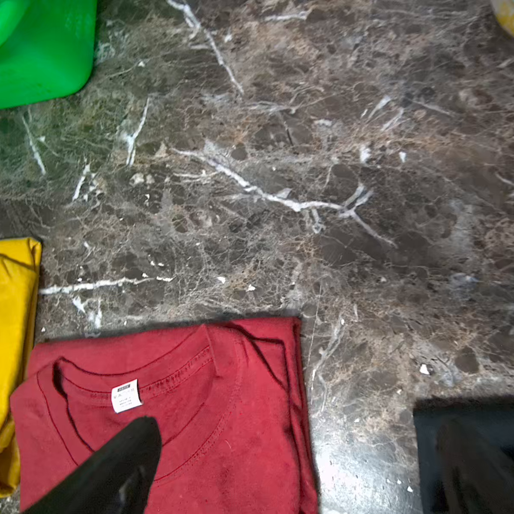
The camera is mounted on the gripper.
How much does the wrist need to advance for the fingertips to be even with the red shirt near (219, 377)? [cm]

Approximately 10.6 cm

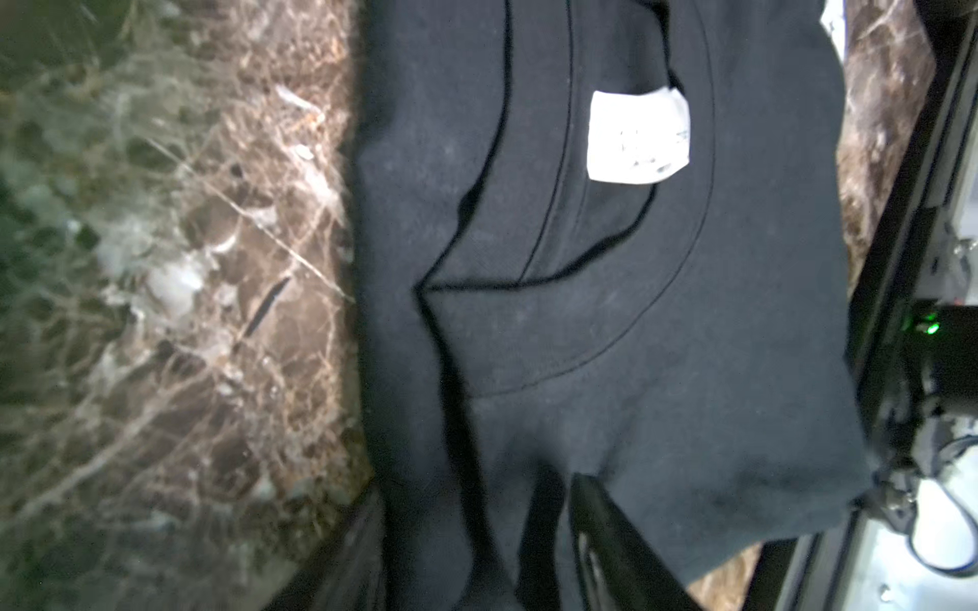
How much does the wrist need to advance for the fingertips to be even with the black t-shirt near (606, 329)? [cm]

Approximately 2.5 cm

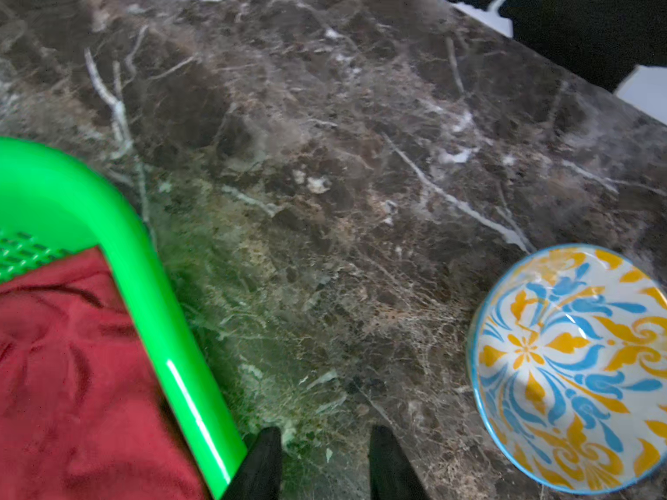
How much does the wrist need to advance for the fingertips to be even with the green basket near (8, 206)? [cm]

Approximately 7.7 cm

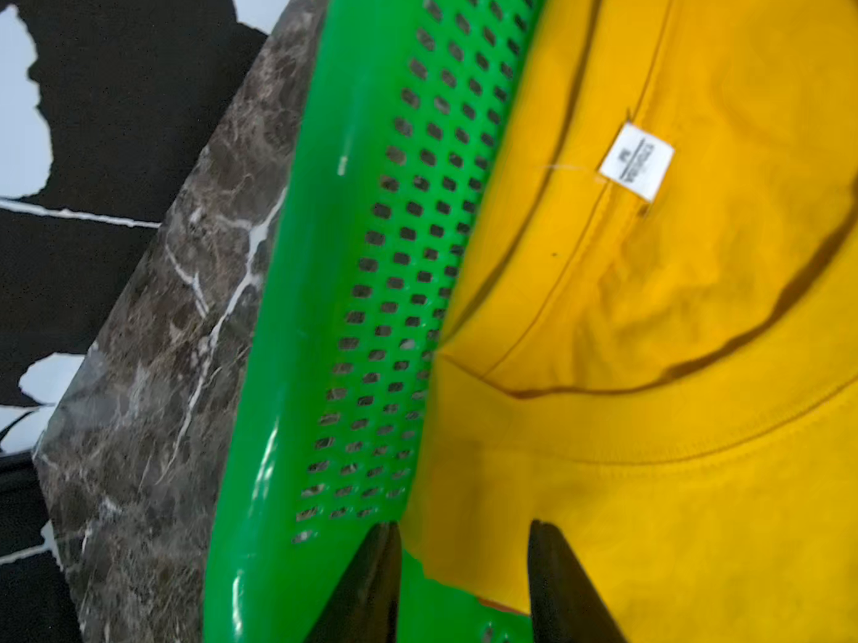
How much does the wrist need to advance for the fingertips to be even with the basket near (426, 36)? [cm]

Approximately 7.1 cm

